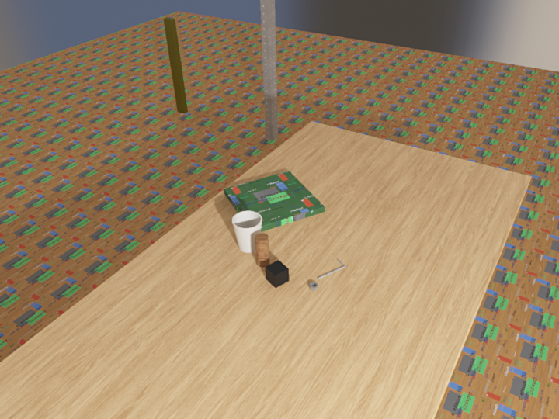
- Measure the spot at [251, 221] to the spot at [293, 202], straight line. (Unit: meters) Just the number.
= 0.186
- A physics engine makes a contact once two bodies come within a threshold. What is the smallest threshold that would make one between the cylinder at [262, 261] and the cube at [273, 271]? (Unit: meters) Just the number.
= 0.035
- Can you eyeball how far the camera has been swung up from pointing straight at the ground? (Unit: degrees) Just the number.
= 54
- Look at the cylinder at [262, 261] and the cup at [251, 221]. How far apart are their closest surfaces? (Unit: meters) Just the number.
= 0.023
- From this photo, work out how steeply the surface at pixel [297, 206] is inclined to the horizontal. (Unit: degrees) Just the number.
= 0
